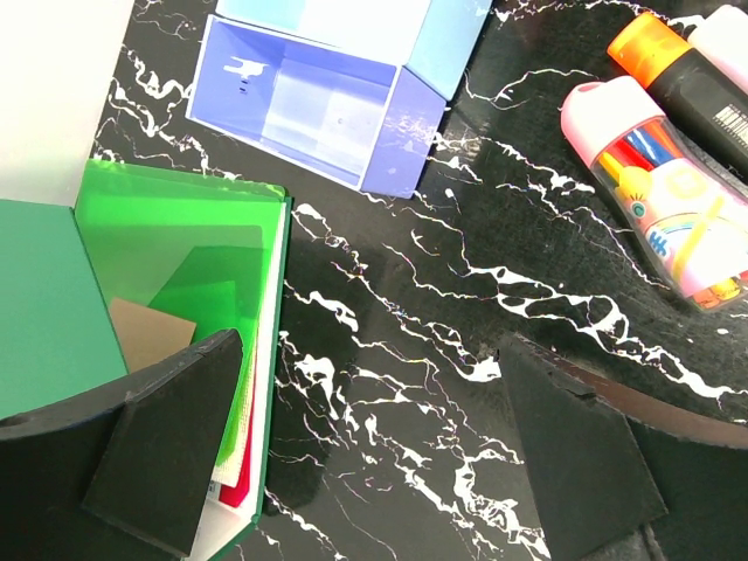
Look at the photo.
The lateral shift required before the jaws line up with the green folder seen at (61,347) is 17 centimeters to the left.
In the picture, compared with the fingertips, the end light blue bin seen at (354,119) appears higher.
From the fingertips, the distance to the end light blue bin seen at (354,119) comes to 25 centimeters.
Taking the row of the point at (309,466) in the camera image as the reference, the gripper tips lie above it.
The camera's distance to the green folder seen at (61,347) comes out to 24 centimeters.
